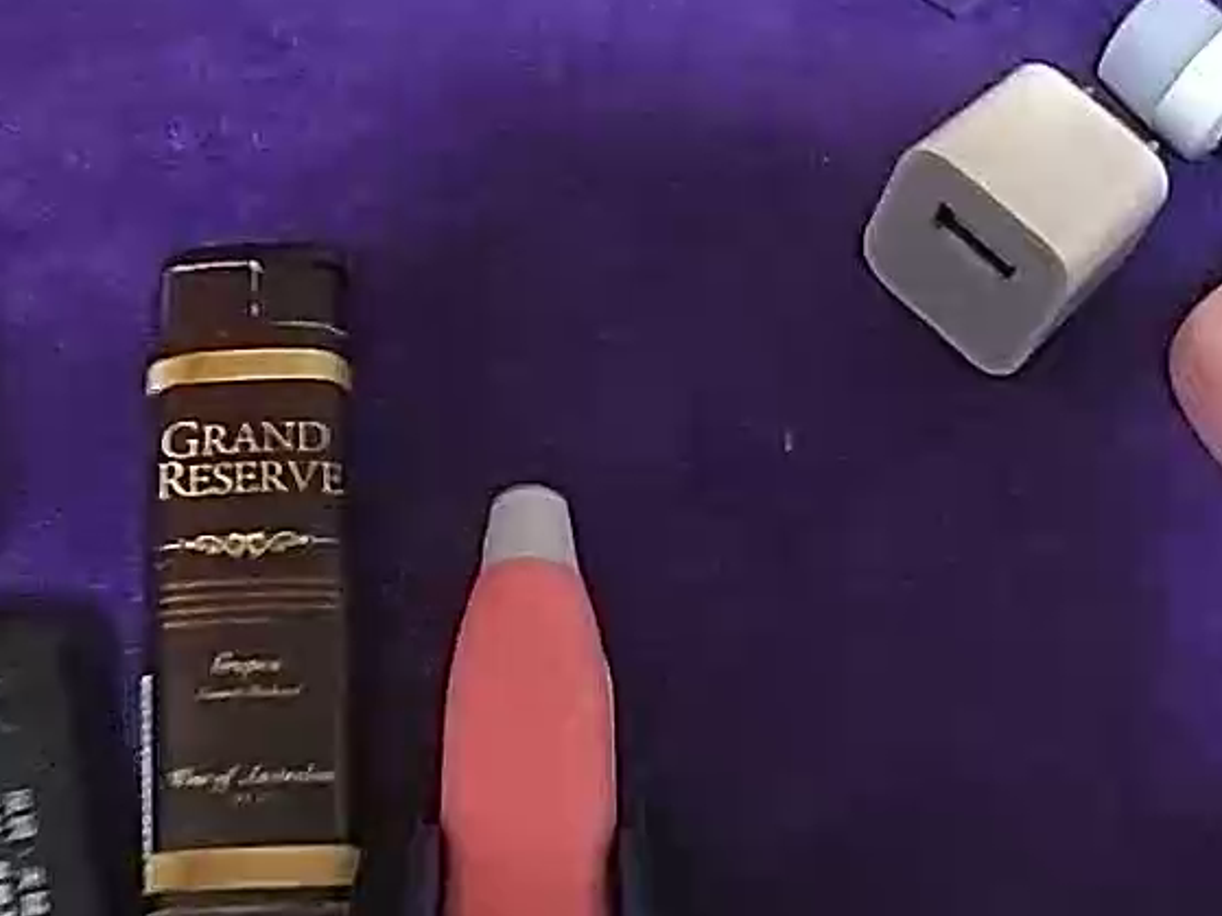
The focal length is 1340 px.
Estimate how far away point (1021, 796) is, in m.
0.15
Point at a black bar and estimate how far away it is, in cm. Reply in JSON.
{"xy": [1, 901], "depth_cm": 11.8}
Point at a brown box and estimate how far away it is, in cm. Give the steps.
Position in the image: (252, 595)
Opposite edges: (149, 600), (348, 600)
Size in the image = 348 - 149 = 199 px
Actual size ≈ 2.1 cm
Distance = focal length × actual size / size in the image = 1340 × 2.1 / 199 = 14.1 cm
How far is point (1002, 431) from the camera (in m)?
0.17
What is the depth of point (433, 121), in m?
0.18
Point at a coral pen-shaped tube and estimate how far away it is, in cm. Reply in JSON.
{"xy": [525, 748], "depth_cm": 12.4}
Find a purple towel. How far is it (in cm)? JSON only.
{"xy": [547, 49], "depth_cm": 18.6}
